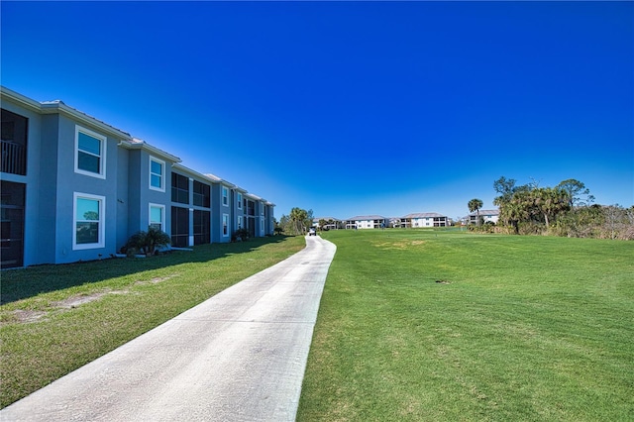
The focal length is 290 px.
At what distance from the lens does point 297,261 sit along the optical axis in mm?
14133

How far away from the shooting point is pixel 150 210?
658 inches

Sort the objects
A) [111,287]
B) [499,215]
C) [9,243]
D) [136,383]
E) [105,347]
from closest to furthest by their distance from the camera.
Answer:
[136,383], [105,347], [111,287], [9,243], [499,215]

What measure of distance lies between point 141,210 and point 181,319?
42.4 ft

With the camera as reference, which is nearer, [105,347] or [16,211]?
[105,347]

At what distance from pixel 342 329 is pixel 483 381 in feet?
6.94

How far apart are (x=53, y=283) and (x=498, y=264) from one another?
1412 centimetres

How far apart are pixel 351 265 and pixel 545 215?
2903 cm

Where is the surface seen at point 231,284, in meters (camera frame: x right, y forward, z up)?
(-2.39, 8.13, -2.06)

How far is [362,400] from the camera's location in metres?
2.60

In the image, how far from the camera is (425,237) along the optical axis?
82.4 ft

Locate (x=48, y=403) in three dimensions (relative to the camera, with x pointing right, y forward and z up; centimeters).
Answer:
(-238, 258, -170)

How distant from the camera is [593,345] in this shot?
3.73 meters

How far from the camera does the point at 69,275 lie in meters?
8.70

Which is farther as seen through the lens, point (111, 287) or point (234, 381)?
point (111, 287)

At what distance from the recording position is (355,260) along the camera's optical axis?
1452 cm

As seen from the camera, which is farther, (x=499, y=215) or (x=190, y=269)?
(x=499, y=215)

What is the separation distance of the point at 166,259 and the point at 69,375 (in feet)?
37.3

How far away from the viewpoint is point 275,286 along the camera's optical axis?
7957 millimetres

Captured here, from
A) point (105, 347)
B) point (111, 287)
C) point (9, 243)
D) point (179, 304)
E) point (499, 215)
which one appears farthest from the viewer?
point (499, 215)

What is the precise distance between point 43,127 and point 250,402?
531 inches

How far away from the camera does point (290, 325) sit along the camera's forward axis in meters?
4.83

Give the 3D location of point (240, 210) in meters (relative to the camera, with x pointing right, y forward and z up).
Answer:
(-8.86, 33.66, 0.06)
